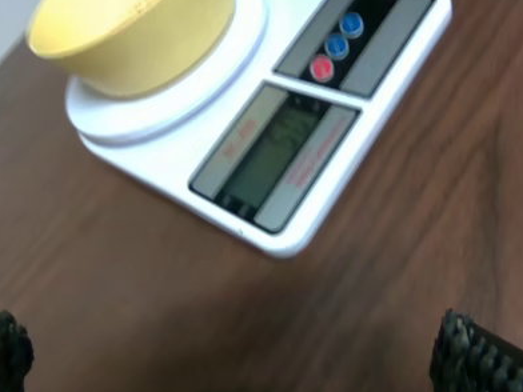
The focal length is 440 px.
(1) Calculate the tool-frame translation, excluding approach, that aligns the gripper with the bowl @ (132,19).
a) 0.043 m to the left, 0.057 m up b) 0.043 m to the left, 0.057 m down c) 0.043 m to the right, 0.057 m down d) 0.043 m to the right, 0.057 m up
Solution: a)
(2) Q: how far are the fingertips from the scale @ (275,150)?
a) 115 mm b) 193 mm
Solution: a)
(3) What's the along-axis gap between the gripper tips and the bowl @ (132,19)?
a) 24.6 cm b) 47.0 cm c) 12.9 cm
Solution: c)
